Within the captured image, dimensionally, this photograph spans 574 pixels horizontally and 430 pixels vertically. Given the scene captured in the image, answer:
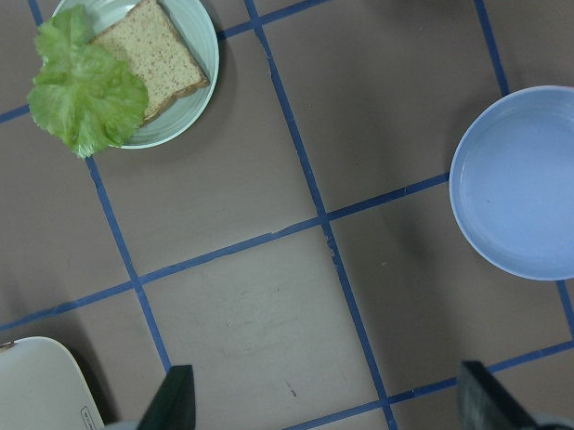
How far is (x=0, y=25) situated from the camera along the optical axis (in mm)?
511

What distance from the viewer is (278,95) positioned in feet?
1.649

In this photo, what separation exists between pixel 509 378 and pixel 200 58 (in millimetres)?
529

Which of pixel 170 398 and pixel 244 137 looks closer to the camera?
pixel 170 398

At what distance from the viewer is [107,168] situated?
0.520 m

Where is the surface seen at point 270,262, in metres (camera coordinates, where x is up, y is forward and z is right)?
(-0.057, 0.518, -0.020)

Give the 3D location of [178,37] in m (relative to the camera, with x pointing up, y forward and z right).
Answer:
(0.198, 0.482, -0.120)

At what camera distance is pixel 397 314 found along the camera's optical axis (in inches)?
20.39

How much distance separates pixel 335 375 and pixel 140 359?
0.797ft

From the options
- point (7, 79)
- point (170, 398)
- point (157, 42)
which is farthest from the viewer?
point (7, 79)

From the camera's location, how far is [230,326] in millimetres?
525

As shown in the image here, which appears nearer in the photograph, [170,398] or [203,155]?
[170,398]

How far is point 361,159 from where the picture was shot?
504 millimetres

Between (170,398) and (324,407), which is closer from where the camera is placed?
(170,398)

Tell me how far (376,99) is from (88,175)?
35.4 centimetres

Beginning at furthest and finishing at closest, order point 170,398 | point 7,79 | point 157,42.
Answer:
point 7,79, point 157,42, point 170,398

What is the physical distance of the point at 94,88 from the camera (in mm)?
477

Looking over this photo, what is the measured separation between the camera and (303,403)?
53.1 cm

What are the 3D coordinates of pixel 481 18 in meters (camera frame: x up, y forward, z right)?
(0.222, 0.485, 0.219)

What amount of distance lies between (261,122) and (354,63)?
0.413ft

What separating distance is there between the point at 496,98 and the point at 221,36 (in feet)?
1.061

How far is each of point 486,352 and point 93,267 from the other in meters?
0.489

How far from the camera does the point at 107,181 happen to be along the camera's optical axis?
521mm
